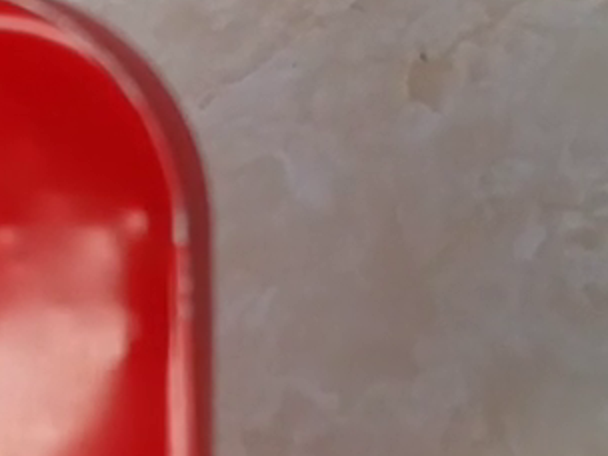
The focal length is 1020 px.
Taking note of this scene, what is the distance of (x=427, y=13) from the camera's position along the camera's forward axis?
1.119ft

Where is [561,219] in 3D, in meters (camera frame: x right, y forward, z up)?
(0.076, 0.301, 0.002)

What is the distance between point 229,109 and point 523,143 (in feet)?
0.328

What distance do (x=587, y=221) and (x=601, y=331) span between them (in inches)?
1.33

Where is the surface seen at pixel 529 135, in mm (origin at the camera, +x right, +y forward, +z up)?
(70, 314, 28)

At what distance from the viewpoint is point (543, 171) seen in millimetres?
308

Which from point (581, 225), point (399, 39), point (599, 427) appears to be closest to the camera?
point (599, 427)

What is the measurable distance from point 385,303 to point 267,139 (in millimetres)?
71

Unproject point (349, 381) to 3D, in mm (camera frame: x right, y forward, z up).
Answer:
(13, 298, -45)

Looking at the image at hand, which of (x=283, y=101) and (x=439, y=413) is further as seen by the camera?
(x=283, y=101)

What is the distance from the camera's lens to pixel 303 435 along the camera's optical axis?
0.970 ft

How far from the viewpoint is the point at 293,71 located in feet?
1.134

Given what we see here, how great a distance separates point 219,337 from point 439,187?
8.2 centimetres

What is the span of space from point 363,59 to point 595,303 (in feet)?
0.370

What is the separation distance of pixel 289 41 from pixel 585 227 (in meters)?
0.121

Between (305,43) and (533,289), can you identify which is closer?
(533,289)

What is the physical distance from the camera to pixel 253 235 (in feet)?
1.065

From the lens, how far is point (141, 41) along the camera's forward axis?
368 millimetres

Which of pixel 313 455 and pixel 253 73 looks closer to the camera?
pixel 313 455

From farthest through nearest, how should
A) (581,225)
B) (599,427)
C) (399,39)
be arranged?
(399,39)
(581,225)
(599,427)

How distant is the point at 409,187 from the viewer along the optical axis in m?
0.318

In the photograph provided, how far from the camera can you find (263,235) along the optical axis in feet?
1.064

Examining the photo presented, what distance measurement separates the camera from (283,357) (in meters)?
0.306
